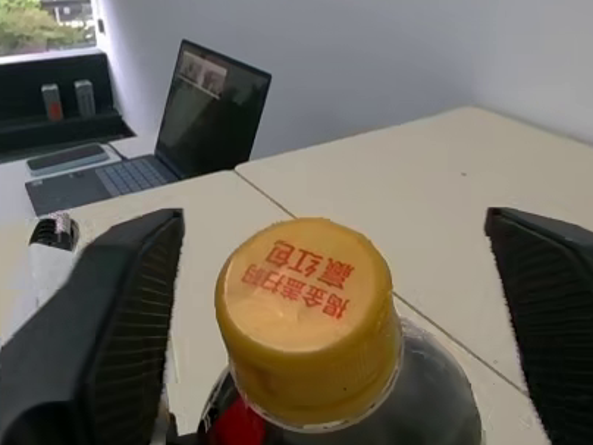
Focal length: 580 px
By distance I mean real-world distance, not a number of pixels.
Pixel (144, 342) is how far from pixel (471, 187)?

52.4 centimeters.

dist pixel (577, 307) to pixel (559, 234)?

1.2 centimeters.

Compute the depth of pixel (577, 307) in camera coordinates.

7.6 centimeters.

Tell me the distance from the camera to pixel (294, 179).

59.2 centimeters.

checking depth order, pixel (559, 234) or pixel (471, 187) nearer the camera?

Pixel (559, 234).

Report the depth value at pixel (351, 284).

8.4 centimeters.

